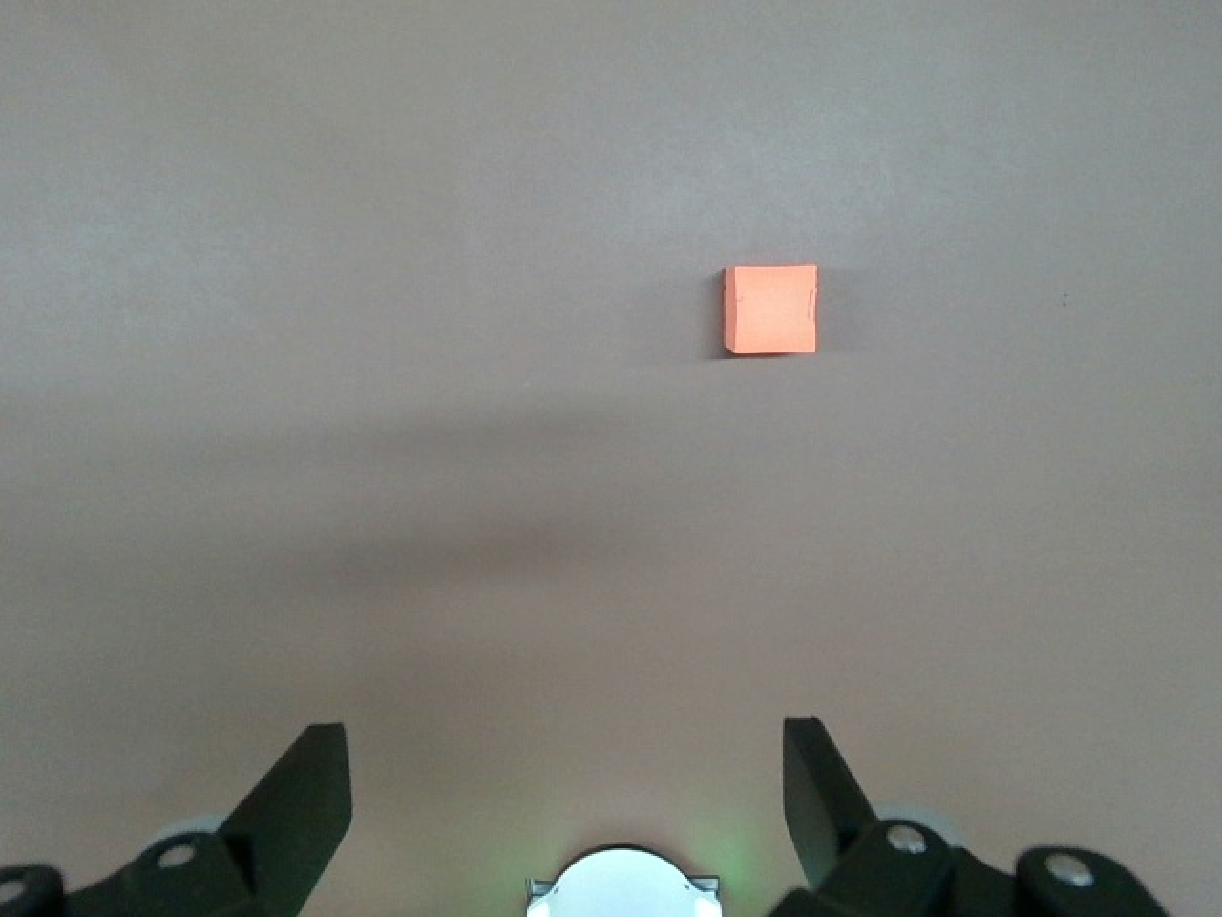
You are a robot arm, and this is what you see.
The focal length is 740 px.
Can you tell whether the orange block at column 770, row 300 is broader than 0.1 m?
Nope.
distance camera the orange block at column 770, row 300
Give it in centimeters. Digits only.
54.5
